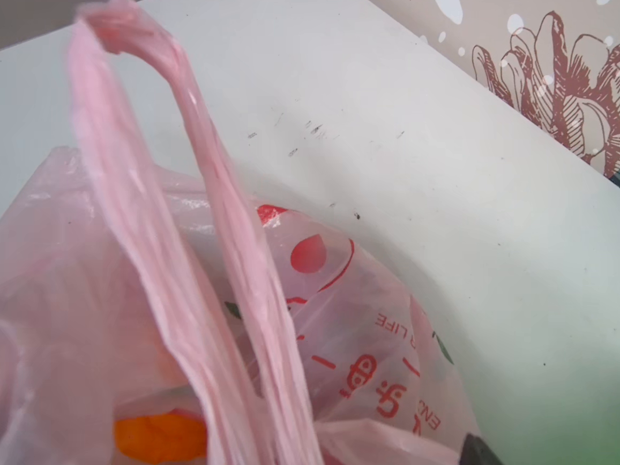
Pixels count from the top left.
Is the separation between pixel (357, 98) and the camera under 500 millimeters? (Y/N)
Y.

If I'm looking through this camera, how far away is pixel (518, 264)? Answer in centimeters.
31.2 centimeters.

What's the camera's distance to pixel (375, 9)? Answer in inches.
18.8 inches.

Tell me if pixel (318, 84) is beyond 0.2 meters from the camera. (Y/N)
Y.

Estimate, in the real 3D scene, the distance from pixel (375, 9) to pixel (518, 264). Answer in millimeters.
358 millimeters.

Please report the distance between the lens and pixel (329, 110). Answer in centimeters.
37.8 centimeters.

